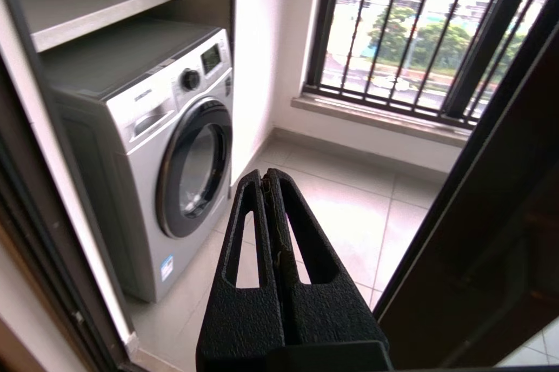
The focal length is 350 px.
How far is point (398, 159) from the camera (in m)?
1.69
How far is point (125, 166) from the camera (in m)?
0.81
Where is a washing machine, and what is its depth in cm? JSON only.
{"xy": [160, 154], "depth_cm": 89.9}
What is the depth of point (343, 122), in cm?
171.2
